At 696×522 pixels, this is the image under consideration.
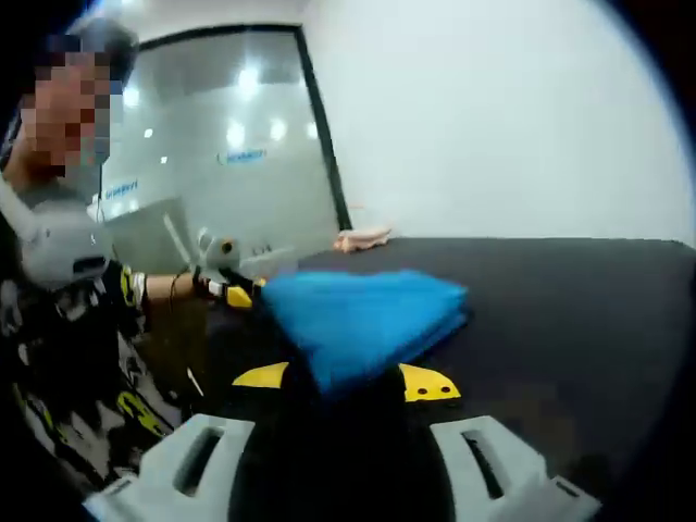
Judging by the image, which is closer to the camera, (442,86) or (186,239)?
(442,86)

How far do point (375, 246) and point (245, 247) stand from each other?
59.2cm

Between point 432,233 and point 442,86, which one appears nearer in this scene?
point 442,86

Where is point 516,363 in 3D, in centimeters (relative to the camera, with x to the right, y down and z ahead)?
(12.2, 7.4, 12.0)

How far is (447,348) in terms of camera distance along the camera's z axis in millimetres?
170

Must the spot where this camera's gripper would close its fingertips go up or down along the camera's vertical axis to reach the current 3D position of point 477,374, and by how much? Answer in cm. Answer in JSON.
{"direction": "down", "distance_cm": 2.4}

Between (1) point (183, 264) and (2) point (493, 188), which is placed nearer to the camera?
(2) point (493, 188)

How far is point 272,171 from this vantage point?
1.002m

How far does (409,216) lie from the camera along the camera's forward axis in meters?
0.818

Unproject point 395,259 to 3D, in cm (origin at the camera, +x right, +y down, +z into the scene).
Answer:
(11.7, -0.3, 54.7)

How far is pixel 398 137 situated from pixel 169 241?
1.033 meters

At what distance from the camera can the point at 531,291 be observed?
0.207 meters

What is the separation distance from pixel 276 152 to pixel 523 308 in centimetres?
113.3

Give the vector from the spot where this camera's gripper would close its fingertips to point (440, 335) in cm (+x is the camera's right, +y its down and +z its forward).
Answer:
(7.2, 1.1, 5.7)

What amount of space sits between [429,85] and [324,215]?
2.627ft

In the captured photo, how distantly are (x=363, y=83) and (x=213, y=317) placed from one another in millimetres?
988

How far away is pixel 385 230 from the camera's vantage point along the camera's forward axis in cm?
82.0

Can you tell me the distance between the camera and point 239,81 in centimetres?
84.3

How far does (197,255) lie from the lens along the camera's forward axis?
0.869m

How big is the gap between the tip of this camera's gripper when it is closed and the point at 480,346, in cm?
10.4

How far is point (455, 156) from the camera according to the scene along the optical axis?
571mm

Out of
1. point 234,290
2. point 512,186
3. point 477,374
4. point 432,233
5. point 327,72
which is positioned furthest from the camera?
point 327,72

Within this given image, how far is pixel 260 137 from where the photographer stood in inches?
37.41

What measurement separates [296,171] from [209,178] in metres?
0.430

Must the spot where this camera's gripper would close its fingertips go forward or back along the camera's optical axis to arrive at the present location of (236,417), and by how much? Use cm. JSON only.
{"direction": "back", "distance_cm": 7.1}

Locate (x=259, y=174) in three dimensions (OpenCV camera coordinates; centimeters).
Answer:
(-41.1, -40.6, 97.2)

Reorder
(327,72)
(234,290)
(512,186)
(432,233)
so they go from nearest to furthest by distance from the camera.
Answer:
(234,290), (512,186), (432,233), (327,72)
